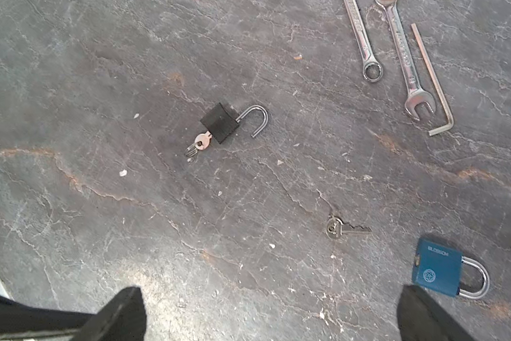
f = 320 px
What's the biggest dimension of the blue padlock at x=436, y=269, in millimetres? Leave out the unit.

68

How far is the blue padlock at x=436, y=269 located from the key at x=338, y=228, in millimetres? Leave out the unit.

89

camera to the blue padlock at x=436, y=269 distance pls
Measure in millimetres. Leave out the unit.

279

